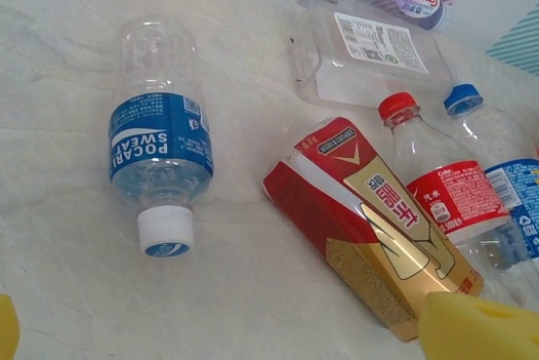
1. If a box is put right beside the white cap located at (165, 230) on its left-hand side in the picture, is it horizontally closer to the red-and-gold bottle located at (373, 224) than the white cap located at (165, 230) is? Format: JSON
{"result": "no"}
2. If you cut out the white cap located at (165, 230) and the red-and-gold bottle located at (373, 224) and pasted them in a row reversing their left-to-right order, which would be leftmost, the red-and-gold bottle located at (373, 224) or the white cap located at (165, 230)? Format: JSON
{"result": "the red-and-gold bottle"}
